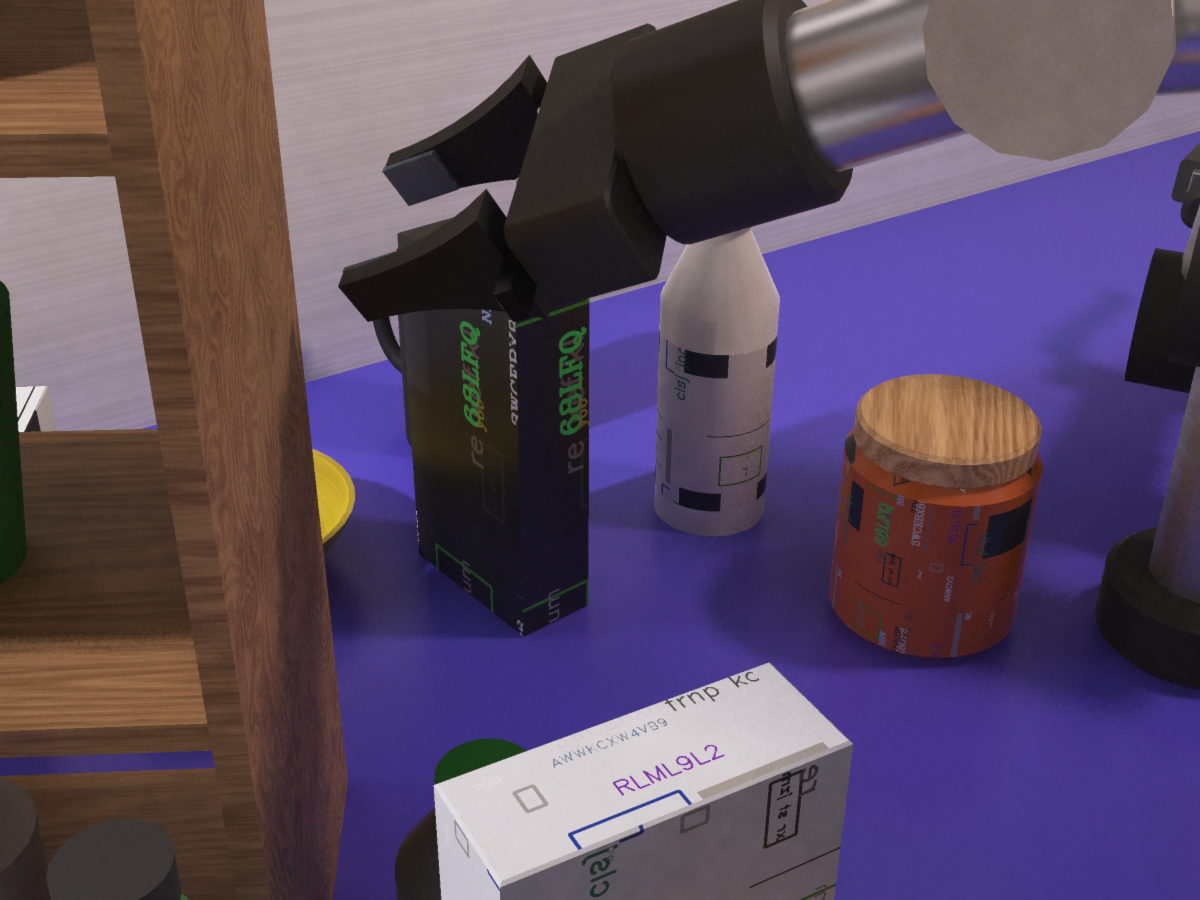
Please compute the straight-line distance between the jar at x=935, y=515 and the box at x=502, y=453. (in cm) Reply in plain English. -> Just about 18.5 centimetres.
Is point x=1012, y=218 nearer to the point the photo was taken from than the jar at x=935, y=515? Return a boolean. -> False
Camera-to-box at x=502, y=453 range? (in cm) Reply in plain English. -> Roughly 63.2 centimetres.
